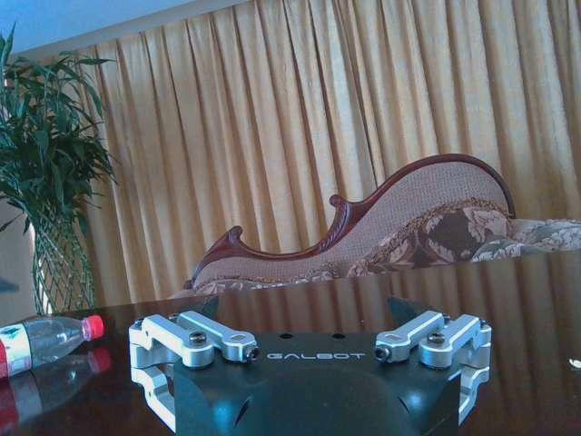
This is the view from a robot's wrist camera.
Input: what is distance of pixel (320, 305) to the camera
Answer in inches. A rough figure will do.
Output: 20 inches
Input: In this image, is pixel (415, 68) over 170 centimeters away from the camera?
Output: yes
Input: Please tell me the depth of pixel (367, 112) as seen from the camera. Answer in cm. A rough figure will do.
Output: 229 centimeters
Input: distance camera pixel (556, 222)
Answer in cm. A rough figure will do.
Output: 133 centimeters
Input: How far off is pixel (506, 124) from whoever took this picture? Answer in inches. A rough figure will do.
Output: 86 inches
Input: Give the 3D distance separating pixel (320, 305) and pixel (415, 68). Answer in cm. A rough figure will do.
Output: 218 centimeters
